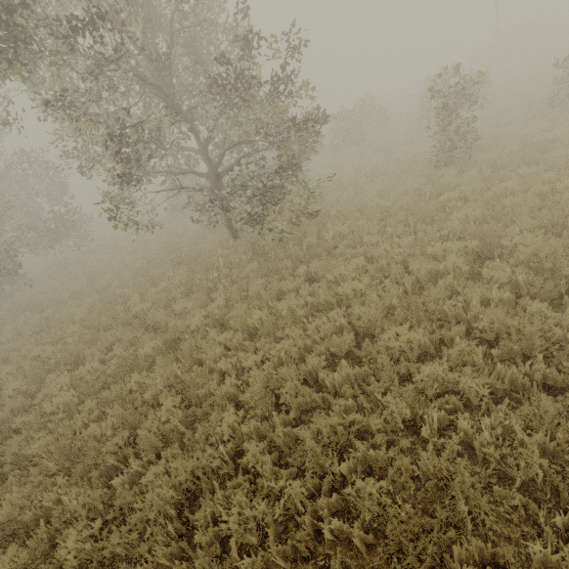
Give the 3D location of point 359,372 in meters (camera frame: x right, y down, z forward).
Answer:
(1.13, 1.33, 4.76)

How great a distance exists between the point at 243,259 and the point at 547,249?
738cm

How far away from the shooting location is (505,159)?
9.57 metres

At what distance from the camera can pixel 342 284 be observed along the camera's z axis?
6.85 m

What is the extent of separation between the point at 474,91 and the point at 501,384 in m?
10.9

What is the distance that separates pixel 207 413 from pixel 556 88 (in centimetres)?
1644

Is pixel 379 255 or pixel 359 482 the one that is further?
pixel 379 255

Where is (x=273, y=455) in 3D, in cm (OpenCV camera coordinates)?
(-15, 231, 424)

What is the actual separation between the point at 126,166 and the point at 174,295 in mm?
4253

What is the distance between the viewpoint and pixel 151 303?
31.5 feet

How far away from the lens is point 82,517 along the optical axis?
13.6 ft

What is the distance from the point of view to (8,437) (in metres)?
6.81

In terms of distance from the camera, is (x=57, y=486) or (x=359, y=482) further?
(x=57, y=486)

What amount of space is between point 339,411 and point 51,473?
487 cm

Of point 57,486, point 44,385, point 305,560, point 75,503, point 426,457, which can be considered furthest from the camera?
point 44,385

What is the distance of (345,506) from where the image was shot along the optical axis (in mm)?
3576

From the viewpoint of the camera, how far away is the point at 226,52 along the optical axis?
11551 mm

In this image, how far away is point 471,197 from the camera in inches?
343

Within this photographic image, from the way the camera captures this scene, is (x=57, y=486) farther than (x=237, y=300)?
No

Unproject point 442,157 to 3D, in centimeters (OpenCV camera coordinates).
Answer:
(583, -468, 1159)

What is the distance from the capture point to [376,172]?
13385 mm

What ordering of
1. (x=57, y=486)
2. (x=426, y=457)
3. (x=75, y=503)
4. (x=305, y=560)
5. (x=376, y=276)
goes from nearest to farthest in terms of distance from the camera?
(x=305, y=560), (x=426, y=457), (x=75, y=503), (x=57, y=486), (x=376, y=276)

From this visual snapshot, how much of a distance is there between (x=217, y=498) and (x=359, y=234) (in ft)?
24.6
